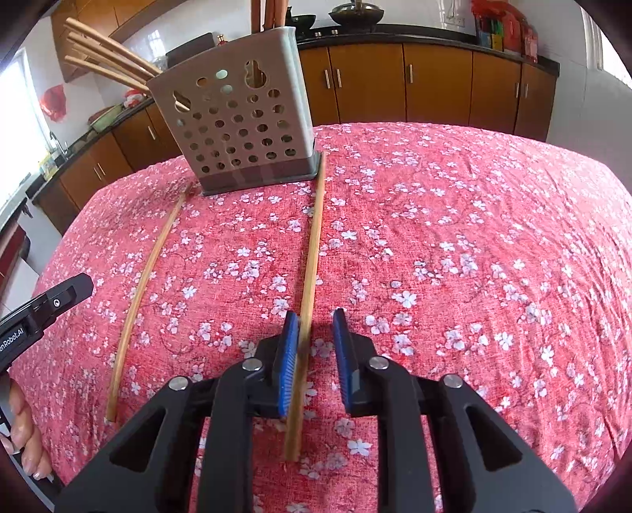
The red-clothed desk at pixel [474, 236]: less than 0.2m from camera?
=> yep
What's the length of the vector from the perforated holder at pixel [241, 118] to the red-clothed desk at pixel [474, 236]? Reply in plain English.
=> Around 0.198m, point to point.
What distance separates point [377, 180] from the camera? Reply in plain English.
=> 0.198m.
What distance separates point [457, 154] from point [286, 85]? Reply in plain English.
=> Close to 0.187m.
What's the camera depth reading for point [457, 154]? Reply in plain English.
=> Roughly 0.214m from the viewpoint.
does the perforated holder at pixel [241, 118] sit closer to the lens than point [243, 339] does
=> nope
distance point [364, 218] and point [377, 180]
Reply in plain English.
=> Straight line: 0.050m.
